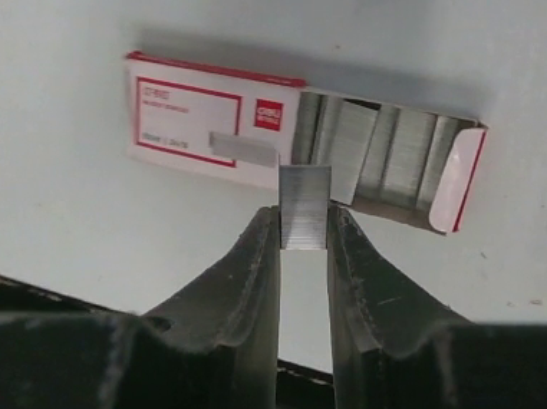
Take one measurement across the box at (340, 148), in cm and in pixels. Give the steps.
Real size ≈ 12.2 cm
Opposite edges: (129, 98), (471, 179)
Size in pixels = sqrt((471 - 129)^2 + (179 - 98)^2) = 351 px
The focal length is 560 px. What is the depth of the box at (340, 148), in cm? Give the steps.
Distance from the camera = focal length * real size / size in pixels = 560 * 12.2 / 351 = 19.5 cm
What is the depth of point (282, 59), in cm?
19.3
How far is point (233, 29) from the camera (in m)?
0.195
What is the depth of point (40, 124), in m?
0.232
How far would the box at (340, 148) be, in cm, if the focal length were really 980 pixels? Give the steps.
Distance from the camera = focal length * real size / size in pixels = 980 * 12.2 / 351 = 34.1 cm
